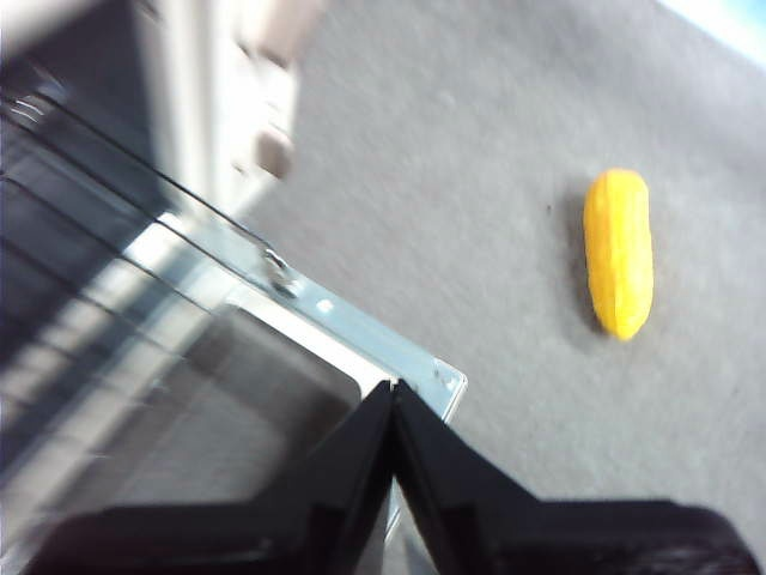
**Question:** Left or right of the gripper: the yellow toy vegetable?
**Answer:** right

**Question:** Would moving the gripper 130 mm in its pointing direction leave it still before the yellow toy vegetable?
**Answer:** Yes.

